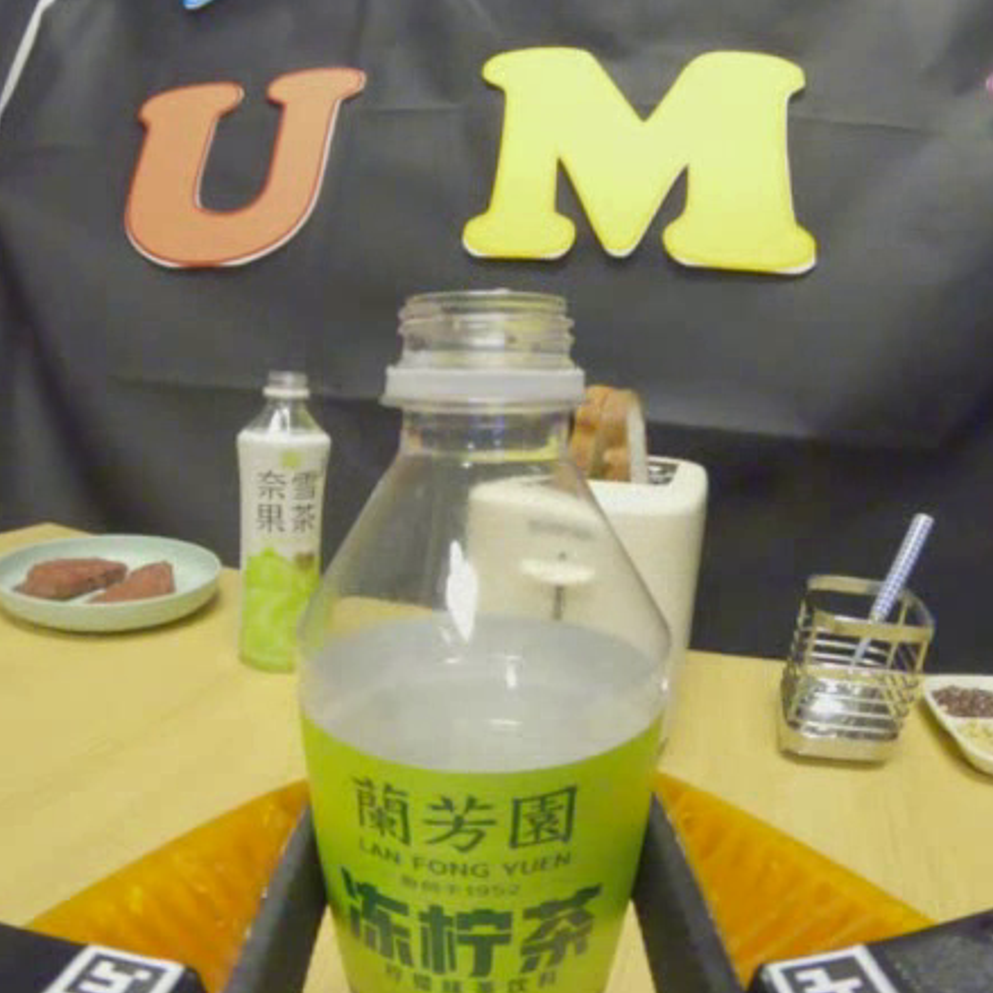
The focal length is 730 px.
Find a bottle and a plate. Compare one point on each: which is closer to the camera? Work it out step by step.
Bottle: at (482, 634), depth: about 9.9 cm
Plate: at (132, 555), depth: about 60.6 cm
Comparison: 9.9 < 60.6
Answer: bottle
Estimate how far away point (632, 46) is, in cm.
60.7
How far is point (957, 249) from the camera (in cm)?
53.2
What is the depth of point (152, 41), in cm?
75.3
